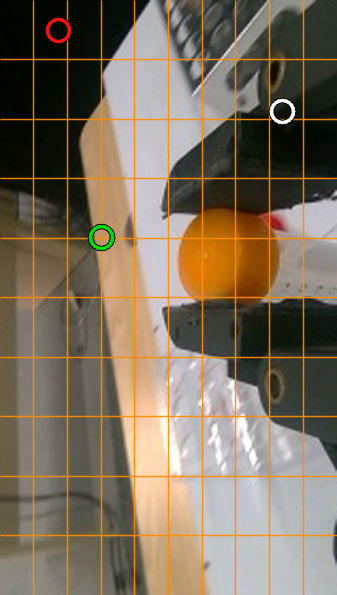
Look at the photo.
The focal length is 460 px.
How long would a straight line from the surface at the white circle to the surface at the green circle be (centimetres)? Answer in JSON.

{"value_cm": 53.4}

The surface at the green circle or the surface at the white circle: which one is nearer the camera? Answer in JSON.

{"value": "surface at the white circle"}

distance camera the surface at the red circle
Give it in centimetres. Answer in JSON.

{"value_cm": 112.6}

